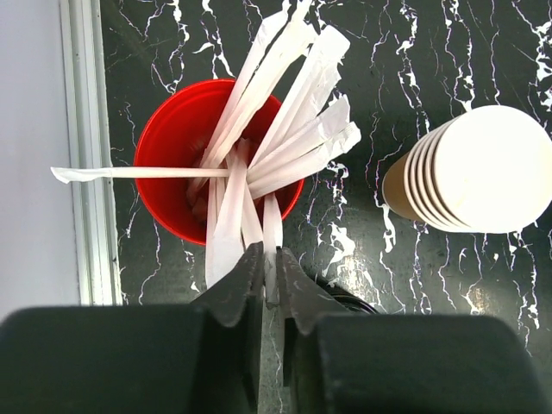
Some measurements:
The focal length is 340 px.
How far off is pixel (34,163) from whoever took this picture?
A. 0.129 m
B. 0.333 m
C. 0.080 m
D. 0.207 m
B.
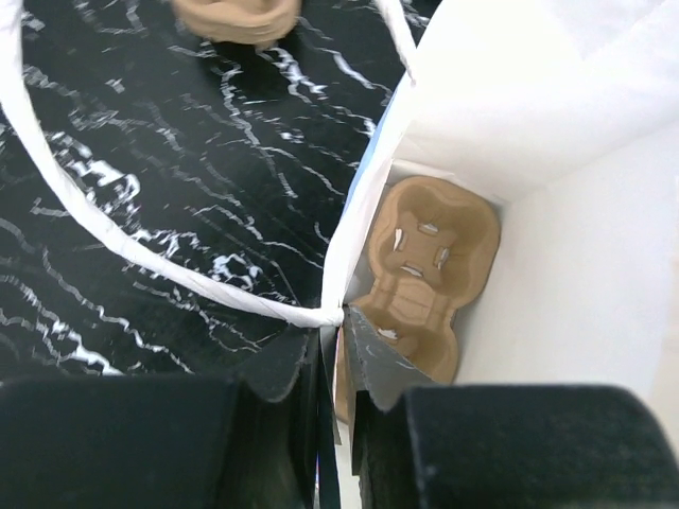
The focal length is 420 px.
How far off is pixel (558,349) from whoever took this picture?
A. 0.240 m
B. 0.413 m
A.
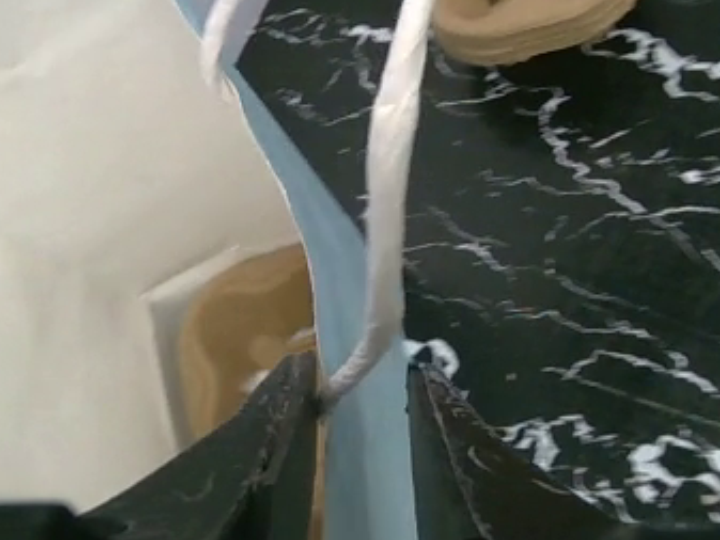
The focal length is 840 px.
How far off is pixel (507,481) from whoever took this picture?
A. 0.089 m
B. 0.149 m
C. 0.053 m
A.
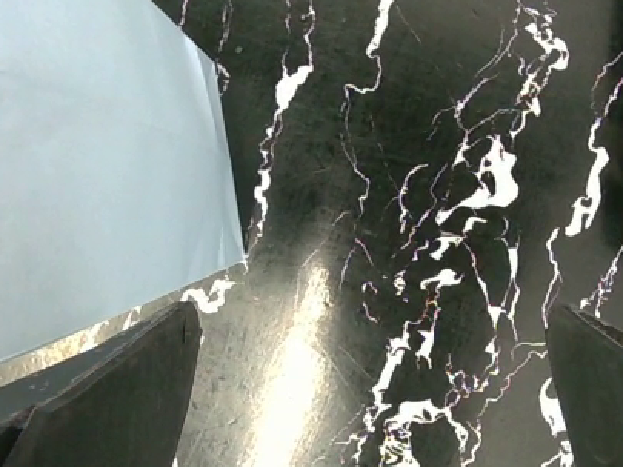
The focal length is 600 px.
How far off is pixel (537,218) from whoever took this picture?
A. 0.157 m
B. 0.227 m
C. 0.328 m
C.
